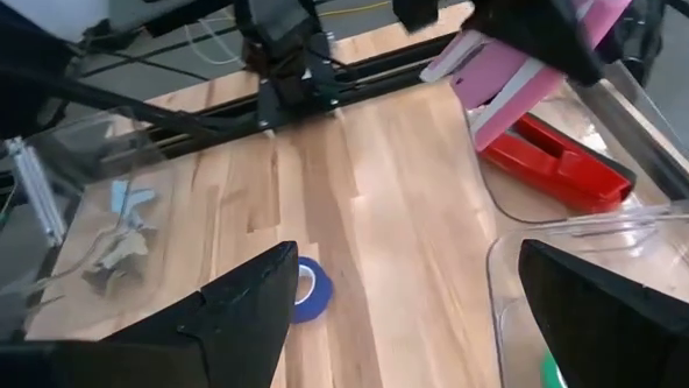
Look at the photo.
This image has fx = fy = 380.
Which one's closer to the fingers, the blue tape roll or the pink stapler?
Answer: The pink stapler
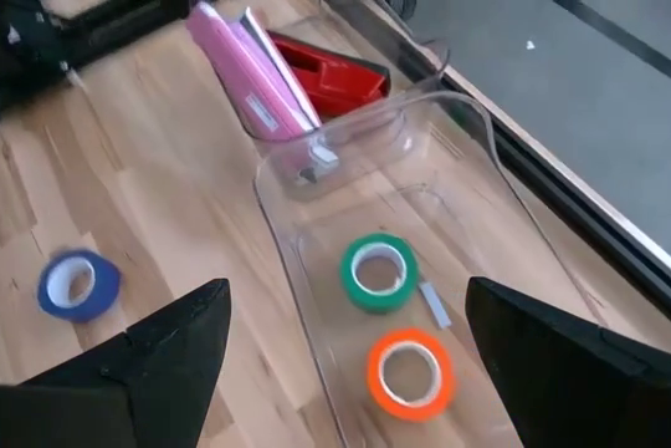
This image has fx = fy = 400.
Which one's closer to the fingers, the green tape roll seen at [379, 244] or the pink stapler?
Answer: The green tape roll
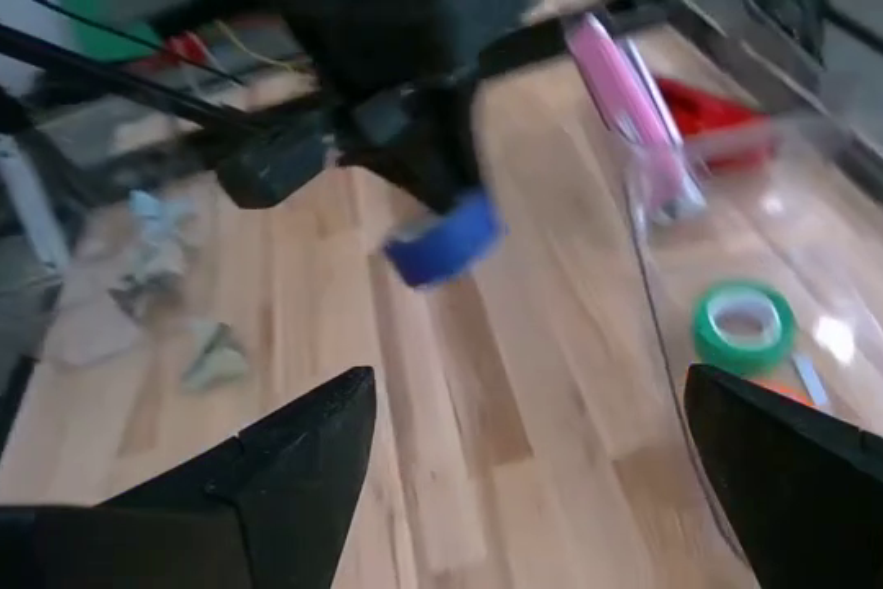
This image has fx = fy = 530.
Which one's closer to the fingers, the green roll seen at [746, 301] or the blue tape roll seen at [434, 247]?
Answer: The blue tape roll
